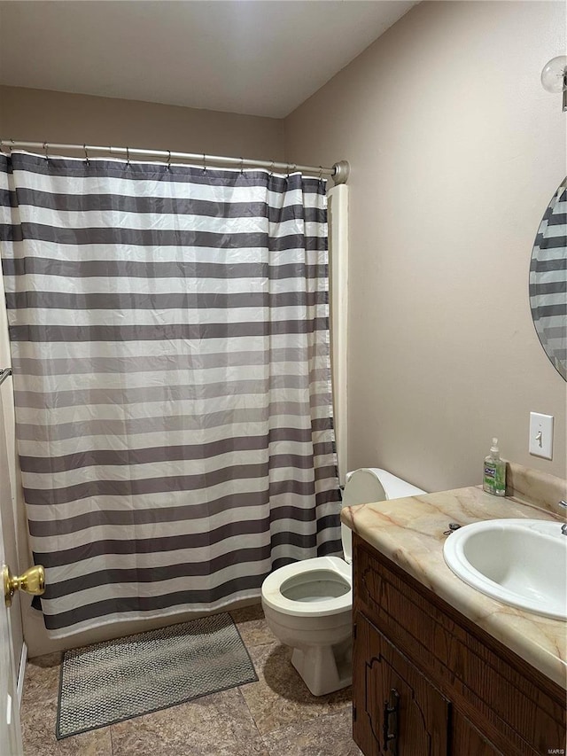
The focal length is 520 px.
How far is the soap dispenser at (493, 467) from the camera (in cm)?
155.0
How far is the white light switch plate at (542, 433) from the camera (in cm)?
143.8
